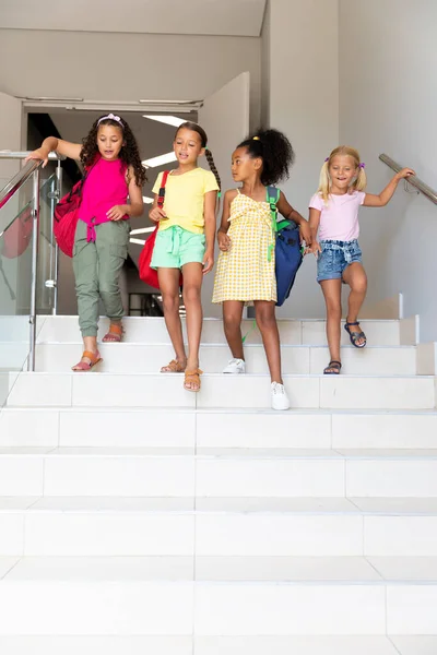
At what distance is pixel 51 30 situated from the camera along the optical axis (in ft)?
19.6

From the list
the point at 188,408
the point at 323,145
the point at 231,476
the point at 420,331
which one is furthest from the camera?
the point at 323,145

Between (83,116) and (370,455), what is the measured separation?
19.4 feet

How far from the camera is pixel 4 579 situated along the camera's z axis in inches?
71.4

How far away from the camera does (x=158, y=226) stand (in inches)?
122

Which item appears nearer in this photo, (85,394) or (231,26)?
(85,394)

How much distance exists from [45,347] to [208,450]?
112cm

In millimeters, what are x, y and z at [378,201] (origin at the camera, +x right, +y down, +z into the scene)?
(806, -635, 3346)

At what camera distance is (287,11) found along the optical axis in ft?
17.9

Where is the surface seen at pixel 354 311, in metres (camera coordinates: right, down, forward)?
(0.67, -0.08, 3.27)

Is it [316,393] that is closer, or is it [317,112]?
[316,393]

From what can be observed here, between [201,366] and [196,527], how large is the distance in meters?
1.26

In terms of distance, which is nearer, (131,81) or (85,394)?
(85,394)

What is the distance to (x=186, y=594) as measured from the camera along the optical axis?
5.86 feet

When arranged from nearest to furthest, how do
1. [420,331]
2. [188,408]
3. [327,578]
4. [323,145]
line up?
[327,578]
[188,408]
[420,331]
[323,145]

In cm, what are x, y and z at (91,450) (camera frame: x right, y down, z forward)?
(-48, 46, 251)

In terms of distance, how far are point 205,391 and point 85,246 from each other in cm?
93

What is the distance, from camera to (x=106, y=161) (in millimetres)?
3213

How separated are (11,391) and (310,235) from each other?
1.57 metres

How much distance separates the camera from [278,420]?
2631mm

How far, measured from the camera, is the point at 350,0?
16.5ft

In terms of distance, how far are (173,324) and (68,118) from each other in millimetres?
5094

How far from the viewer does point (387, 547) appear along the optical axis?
208 cm
